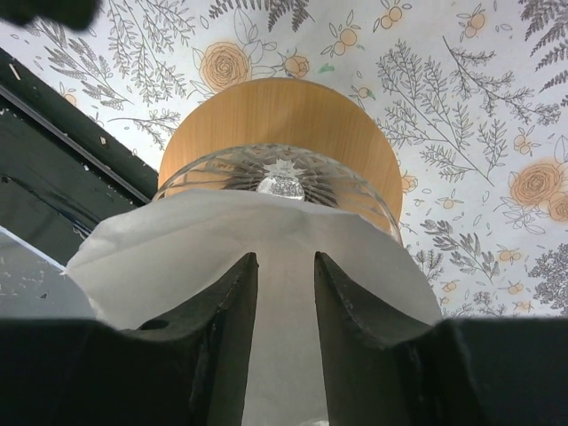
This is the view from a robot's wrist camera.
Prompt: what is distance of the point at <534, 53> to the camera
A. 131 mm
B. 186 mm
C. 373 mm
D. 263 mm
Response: D. 263 mm

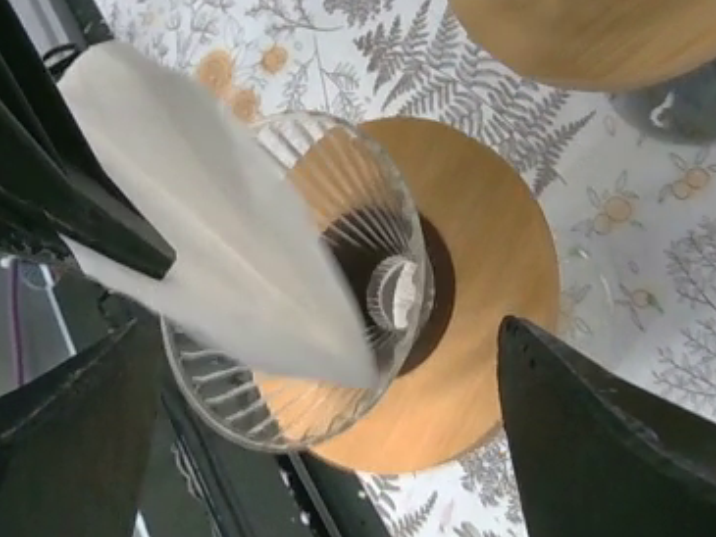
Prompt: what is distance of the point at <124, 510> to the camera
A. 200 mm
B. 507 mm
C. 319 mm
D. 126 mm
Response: D. 126 mm

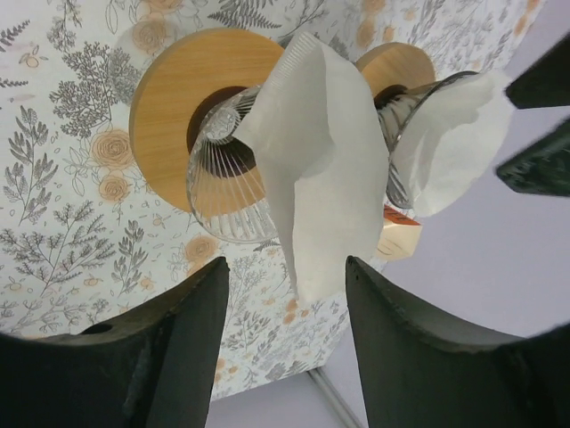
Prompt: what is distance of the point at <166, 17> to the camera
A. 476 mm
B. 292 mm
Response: B. 292 mm

